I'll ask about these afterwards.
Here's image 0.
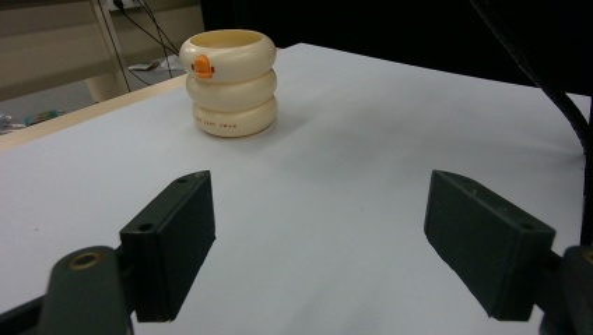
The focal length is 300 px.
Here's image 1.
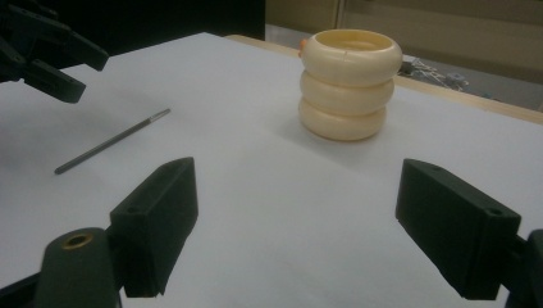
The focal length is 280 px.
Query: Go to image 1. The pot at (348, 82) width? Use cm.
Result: Somewhere near 9.8 cm.
